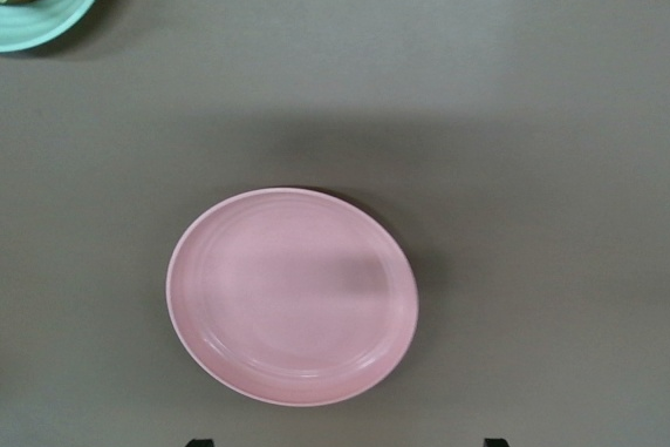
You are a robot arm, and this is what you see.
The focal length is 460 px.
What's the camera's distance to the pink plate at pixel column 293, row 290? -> 37.7 centimetres.
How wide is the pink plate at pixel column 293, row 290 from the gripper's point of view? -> 19.4 centimetres.
